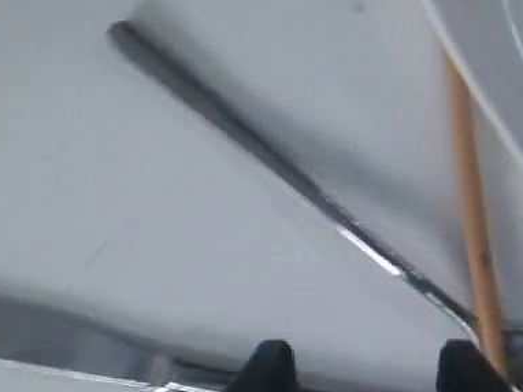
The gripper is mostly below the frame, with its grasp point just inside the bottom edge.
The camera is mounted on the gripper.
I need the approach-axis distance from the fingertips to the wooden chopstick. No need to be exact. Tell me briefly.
9 cm in the pointing direction.
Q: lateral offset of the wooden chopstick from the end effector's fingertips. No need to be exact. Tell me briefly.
Best guess: 4 cm right.
